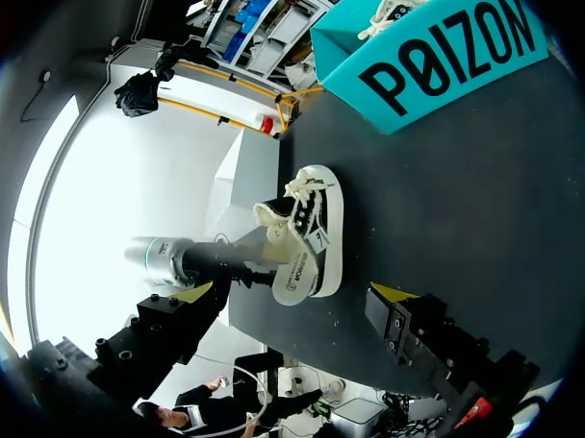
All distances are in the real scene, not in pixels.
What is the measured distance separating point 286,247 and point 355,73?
0.266 m

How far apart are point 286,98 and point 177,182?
1527 millimetres

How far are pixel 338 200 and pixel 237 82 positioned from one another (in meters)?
2.026

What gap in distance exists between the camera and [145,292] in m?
1.276

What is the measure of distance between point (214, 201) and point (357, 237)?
0.743m

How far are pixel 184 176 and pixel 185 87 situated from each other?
3.665 feet

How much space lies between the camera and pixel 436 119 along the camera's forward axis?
22.1cm

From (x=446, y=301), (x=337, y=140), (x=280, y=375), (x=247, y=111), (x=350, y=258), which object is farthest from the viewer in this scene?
(x=247, y=111)

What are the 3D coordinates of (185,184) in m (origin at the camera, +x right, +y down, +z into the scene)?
(-1.004, -0.317, 1.701)

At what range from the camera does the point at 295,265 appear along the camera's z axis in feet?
0.994

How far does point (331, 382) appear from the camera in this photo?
1.030 metres

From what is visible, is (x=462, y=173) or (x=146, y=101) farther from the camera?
(x=146, y=101)

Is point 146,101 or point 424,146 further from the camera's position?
point 146,101

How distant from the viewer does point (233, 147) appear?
69.0 cm

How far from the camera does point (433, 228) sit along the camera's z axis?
215mm

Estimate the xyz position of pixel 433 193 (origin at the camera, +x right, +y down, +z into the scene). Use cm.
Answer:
(18.7, -3.3, 22.2)

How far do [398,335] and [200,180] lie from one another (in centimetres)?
201.1

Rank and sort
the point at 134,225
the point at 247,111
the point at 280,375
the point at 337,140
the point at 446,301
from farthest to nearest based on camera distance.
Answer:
1. the point at 247,111
2. the point at 280,375
3. the point at 134,225
4. the point at 337,140
5. the point at 446,301

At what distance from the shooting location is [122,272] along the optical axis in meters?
1.188

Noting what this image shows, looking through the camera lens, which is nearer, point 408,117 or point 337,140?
point 408,117

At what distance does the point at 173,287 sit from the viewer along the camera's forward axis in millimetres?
340

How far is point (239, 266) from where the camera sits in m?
0.326

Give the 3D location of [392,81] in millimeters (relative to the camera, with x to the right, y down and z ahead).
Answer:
(129, -178, 195)
